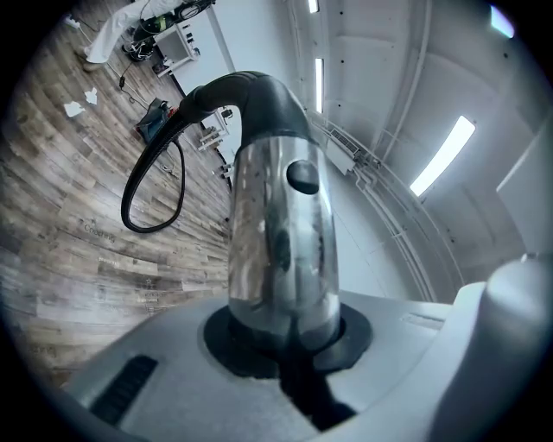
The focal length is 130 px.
distance camera the point at [351, 204] Answer: Approximately 2.84 metres.
distance camera the point at [373, 178] Answer: Approximately 2.34 metres.
distance camera the point at [380, 274] Answer: Approximately 2.12 metres.
distance camera the point at [363, 140] Answer: Approximately 2.47 metres.
